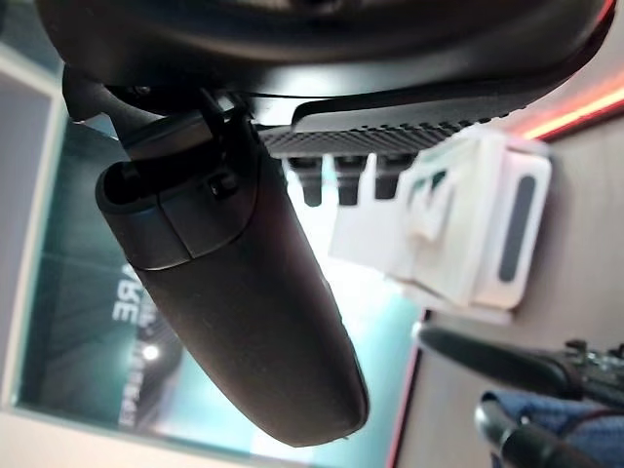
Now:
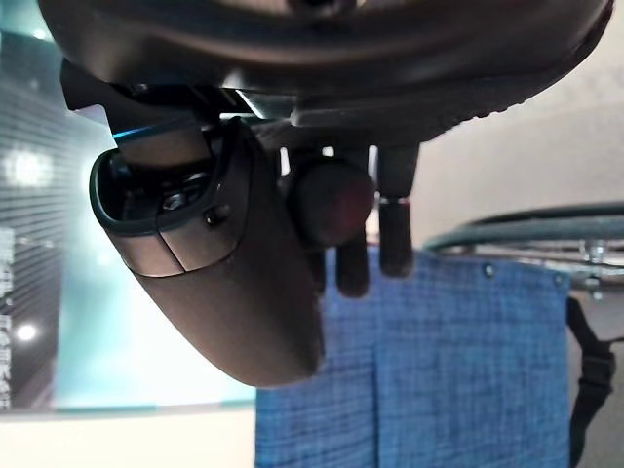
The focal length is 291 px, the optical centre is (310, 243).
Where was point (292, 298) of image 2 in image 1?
on the gripper
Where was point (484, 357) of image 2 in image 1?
out of view
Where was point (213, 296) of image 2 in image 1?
on the gripper
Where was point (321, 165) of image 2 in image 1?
moved
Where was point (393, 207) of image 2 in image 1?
moved
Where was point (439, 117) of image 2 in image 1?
on the gripper
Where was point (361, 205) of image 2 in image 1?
moved
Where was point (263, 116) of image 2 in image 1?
on the gripper
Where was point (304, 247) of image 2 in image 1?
moved
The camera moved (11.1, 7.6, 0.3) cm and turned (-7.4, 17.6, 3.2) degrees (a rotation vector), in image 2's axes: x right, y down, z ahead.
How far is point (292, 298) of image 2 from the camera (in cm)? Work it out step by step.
Match in image 1: it moves with the camera, so can't triangulate
Estimated depth ~ 7.3 cm
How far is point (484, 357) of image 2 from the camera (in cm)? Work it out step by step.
Match in image 1: out of view, so can't triangulate
Estimated depth ~ 26.4 cm
